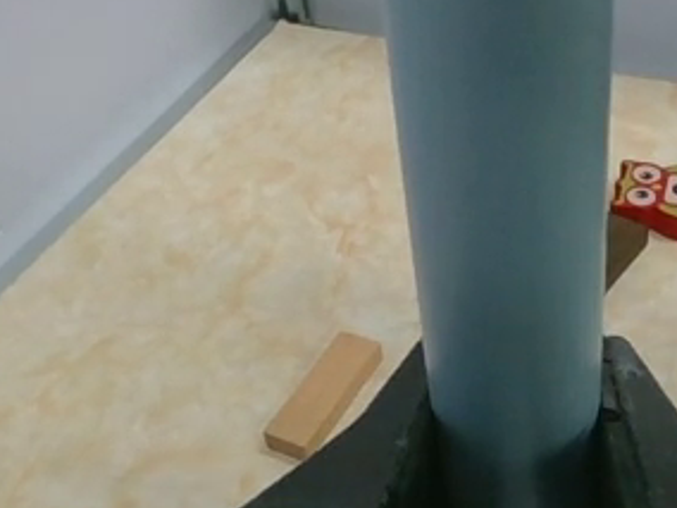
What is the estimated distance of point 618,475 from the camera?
0.097 m

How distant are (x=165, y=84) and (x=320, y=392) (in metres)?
0.349

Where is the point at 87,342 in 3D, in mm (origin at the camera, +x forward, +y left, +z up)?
(606, 135, -49)

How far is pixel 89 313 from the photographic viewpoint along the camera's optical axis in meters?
0.625

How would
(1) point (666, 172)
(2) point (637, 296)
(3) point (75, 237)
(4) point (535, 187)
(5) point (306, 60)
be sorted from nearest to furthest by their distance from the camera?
1. (4) point (535, 187)
2. (2) point (637, 296)
3. (1) point (666, 172)
4. (3) point (75, 237)
5. (5) point (306, 60)

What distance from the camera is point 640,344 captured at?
540mm

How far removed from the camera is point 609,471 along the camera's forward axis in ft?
0.349

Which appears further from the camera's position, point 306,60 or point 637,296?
point 306,60

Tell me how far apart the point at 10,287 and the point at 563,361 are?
1.942 feet

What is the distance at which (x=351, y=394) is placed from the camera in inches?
21.26

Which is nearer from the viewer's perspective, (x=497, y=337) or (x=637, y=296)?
(x=497, y=337)

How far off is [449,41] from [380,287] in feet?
1.740

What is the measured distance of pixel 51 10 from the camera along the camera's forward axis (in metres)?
0.689

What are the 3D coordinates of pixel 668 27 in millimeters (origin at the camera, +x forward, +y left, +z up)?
(765, -256, 176)

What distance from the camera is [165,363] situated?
584mm

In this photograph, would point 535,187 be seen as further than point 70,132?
No

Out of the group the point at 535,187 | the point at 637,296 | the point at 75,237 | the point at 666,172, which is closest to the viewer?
the point at 535,187

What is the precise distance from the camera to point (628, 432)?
4.10 inches

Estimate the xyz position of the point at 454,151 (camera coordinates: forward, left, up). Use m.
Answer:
(0.084, -0.010, 0.008)

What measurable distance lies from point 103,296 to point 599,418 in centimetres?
54.3

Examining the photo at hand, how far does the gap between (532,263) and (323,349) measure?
1.598 ft

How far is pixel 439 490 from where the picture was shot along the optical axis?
0.114m

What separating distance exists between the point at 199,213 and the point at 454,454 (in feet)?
1.903
